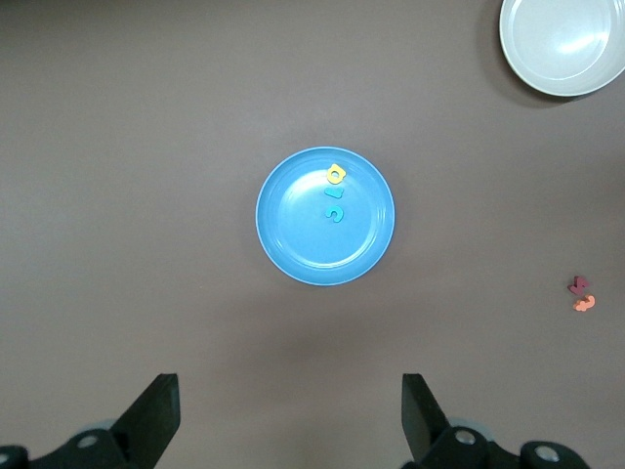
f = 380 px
Within 1 in, is the end effector aimed at the blue plate at (x=293, y=230)? -> no
How far must I push the gripper forward so the fingertips line up with the blue plate at (x=293, y=230)? -> ~15.6 in
